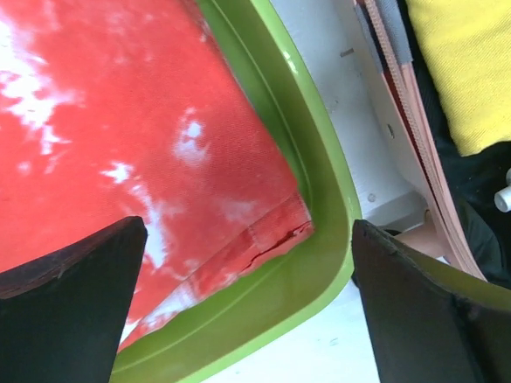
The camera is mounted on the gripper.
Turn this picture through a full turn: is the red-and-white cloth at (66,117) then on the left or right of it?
left
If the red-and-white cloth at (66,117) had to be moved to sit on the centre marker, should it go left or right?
right
